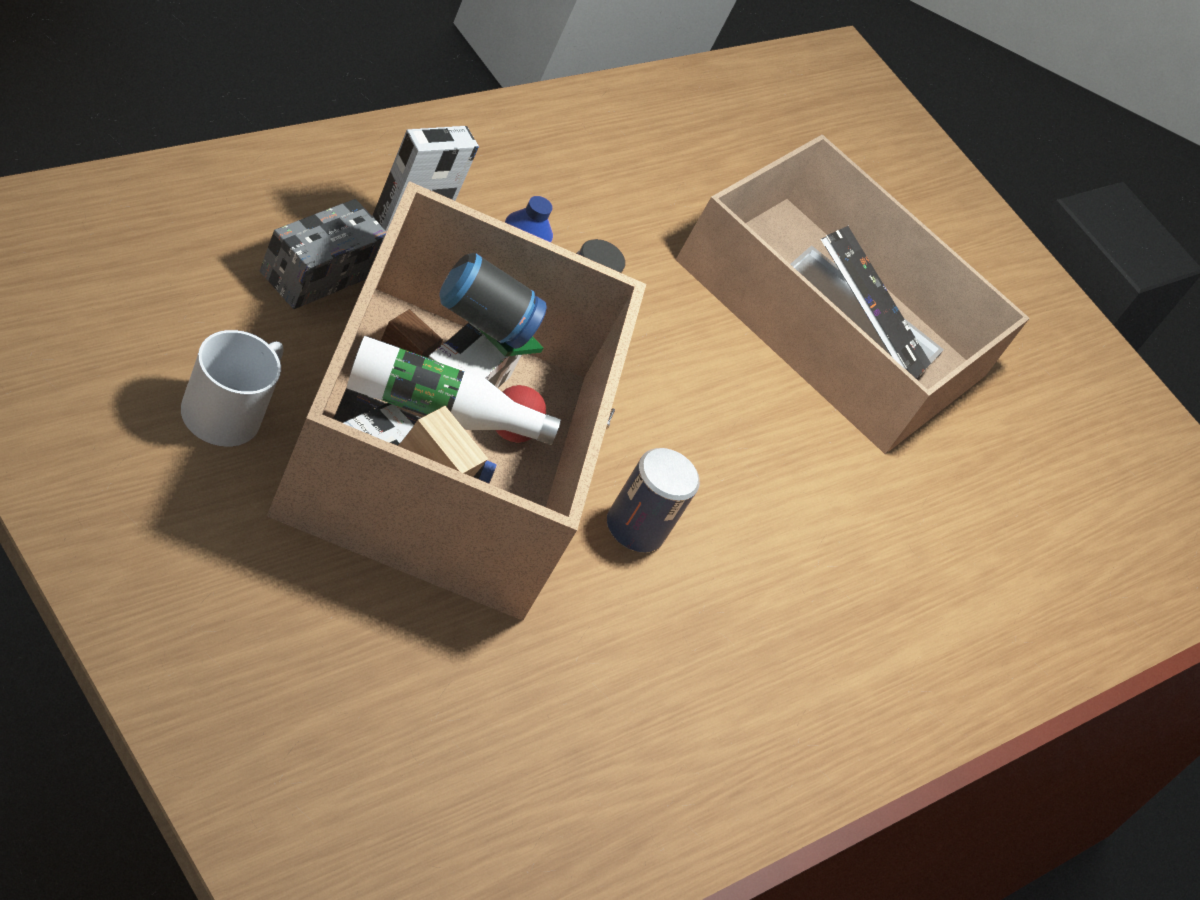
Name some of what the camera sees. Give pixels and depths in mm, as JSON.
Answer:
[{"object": "bottle", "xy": [441, 390], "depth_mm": 2185}, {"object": "can", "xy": [652, 500], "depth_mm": 2270}]

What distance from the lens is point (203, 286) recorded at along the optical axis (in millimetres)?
2353

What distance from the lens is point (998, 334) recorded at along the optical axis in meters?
2.722

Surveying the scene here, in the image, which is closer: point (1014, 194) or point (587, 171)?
point (587, 171)

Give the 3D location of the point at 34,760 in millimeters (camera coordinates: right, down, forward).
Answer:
(-733, 403, 2631)

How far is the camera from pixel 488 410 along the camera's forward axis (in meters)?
2.195

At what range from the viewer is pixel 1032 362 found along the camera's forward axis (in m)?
2.829

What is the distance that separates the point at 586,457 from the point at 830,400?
554mm

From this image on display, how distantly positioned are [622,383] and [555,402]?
0.354 feet

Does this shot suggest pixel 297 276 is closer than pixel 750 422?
Yes

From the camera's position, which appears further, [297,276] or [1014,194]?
[1014,194]

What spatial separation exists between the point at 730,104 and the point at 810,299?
19.53 inches

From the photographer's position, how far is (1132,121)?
4.592 m

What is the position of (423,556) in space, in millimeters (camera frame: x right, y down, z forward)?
(-189, 114, 2175)

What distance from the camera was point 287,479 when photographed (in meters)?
2.131

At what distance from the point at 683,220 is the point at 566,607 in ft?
2.323

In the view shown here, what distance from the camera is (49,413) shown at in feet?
7.085

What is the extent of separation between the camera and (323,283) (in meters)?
2.384
